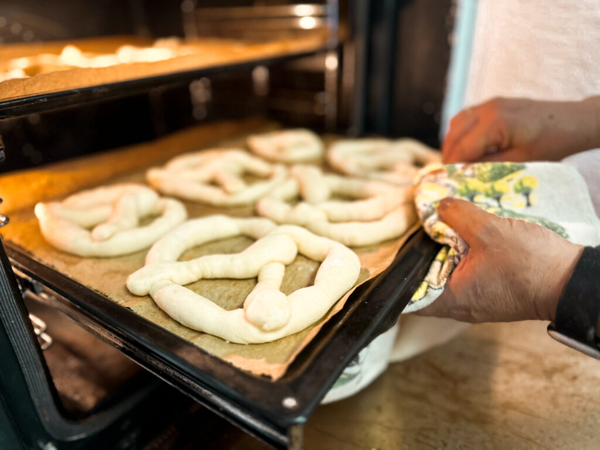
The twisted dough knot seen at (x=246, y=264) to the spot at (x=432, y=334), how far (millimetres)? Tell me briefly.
~199 mm
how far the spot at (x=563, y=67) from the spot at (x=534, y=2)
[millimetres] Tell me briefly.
approx 70 mm
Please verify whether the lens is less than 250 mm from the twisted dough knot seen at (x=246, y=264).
no
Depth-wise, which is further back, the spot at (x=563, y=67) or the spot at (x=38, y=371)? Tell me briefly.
the spot at (x=563, y=67)
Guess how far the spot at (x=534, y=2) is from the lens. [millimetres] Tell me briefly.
Maybe 538 mm.
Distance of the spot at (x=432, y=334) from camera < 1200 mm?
yes
